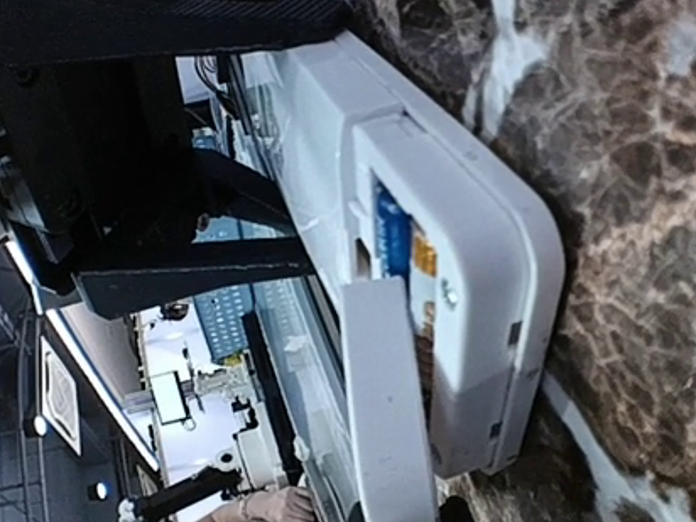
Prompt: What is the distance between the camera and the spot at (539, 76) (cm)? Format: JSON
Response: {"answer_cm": 6.0}

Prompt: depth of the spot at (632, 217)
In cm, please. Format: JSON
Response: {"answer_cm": 5.1}

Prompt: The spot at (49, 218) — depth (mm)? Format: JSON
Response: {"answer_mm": 142}

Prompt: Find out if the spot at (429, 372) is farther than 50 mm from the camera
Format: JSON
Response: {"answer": true}

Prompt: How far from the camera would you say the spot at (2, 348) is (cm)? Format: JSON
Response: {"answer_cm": 434.7}

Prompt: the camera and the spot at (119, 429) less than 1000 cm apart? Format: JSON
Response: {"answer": true}

